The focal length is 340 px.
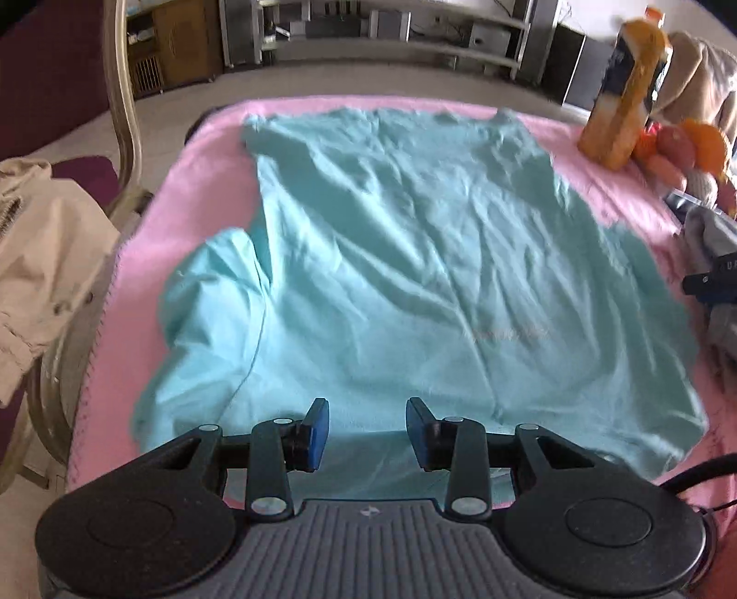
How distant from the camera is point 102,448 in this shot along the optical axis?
0.156 m

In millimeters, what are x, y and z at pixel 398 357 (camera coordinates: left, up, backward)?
(-16, -20, -203)

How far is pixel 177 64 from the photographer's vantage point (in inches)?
54.38

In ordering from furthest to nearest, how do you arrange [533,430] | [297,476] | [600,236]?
[600,236], [297,476], [533,430]

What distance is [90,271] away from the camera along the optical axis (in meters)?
0.196

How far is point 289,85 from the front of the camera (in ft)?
4.751

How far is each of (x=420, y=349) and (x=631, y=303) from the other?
20.7 centimetres

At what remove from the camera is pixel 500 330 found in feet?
0.717

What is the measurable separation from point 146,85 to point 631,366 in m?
2.595

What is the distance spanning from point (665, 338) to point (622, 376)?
89mm

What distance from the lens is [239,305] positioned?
19.0 cm

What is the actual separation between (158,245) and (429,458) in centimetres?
27.3

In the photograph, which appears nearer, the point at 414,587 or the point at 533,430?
the point at 414,587

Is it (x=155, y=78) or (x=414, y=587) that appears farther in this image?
(x=155, y=78)

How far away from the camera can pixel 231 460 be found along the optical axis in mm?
86

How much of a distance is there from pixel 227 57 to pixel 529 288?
2.381 meters

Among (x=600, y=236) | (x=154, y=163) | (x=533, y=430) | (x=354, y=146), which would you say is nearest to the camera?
(x=533, y=430)

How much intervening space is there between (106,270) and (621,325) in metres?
0.429

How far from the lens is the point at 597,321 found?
228 mm

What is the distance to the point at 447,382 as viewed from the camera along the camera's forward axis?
19.5cm

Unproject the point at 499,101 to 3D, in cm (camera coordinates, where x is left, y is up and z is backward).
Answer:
(-72.4, 126.2, -154.4)

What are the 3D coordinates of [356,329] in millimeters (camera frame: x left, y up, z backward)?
(9, -4, -211)
